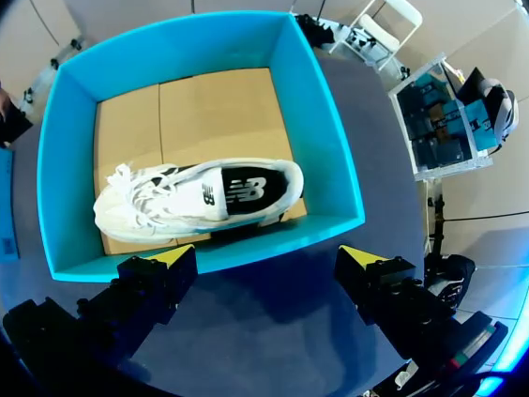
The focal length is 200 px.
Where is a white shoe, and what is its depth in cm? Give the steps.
Pixel: (188, 200)
Edges: (197, 164), (201, 233)
Span in pixels = √((201 − 197)² + (233 − 164)²) = 69 px
Actual span ≈ 7.1 cm
Distance from the camera = focal length × actual span / span in pixels = 200 × 7.1 / 69 = 20.6 cm
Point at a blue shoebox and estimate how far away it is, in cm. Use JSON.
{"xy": [325, 162], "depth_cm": 23.3}
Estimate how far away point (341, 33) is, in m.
1.485
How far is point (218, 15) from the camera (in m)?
0.193
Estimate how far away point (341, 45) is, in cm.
149.9
